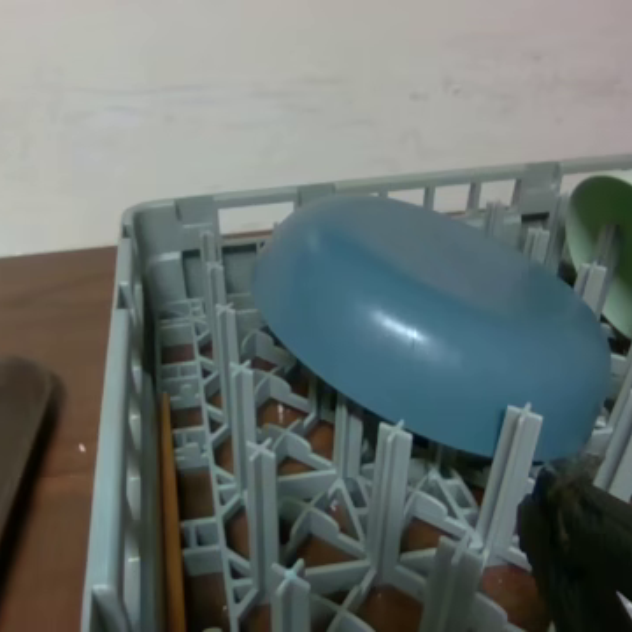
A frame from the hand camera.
Question: Should the end effector go left or right so it's aligned with the wooden stick near (171, 509)? Reply in plain English.
Answer: In this image, the wooden stick near (171, 509) sits on the gripper's left.

Question: After going 88 millimeters forward, am I still short of the wooden stick near (171, 509)? True or false?
Answer: True

